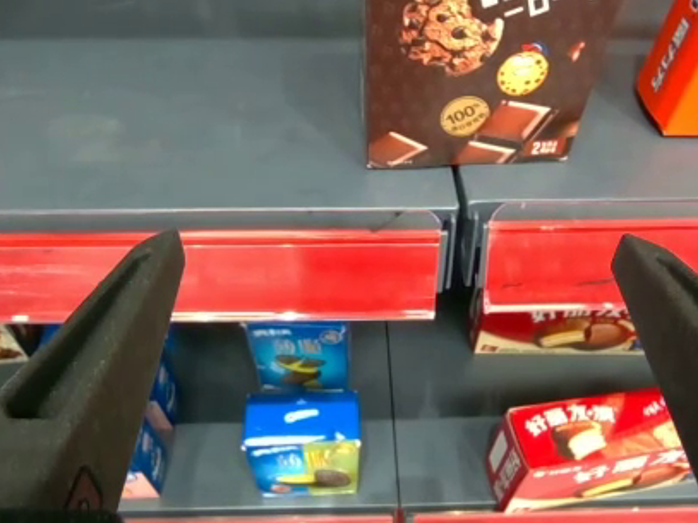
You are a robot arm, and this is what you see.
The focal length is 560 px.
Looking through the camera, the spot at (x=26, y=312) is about 23.2 cm away.
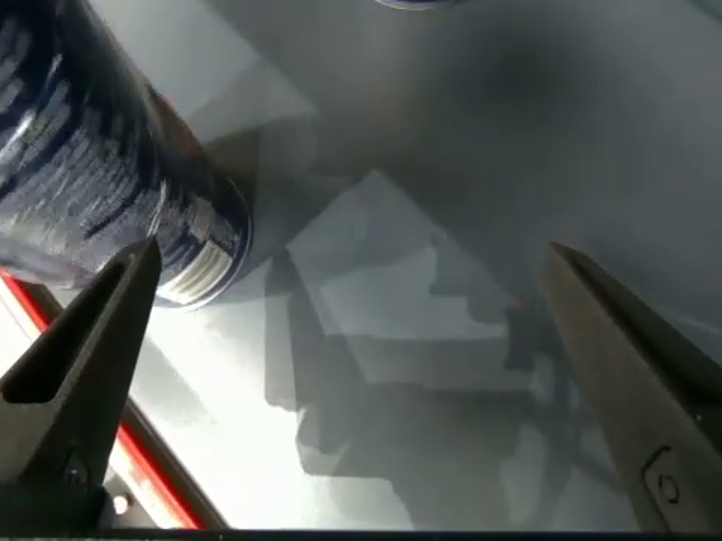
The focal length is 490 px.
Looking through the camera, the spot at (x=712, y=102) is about 21.8 cm away.
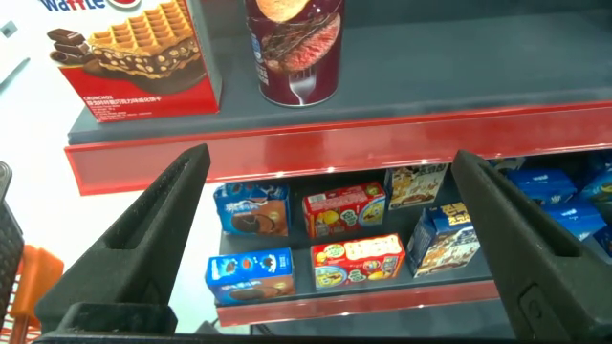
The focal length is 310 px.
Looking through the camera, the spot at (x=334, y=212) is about 53.3 cm away.
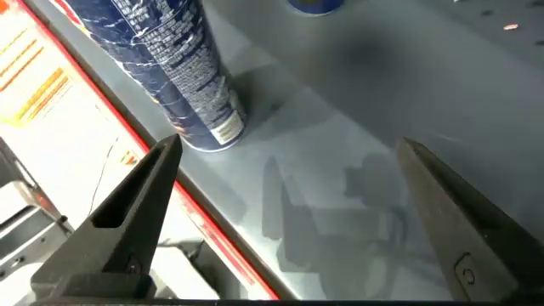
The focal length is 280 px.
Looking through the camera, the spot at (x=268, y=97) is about 27.2 cm away.
